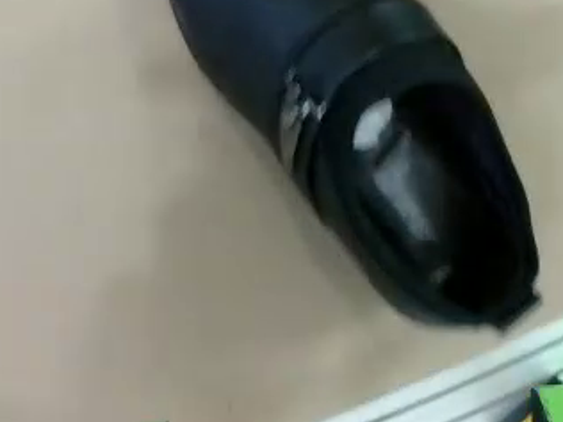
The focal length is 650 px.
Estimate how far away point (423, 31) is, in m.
0.234
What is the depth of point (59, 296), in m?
0.296
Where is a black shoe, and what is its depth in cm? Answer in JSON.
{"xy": [301, 25], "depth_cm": 23.8}
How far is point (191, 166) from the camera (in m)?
0.303
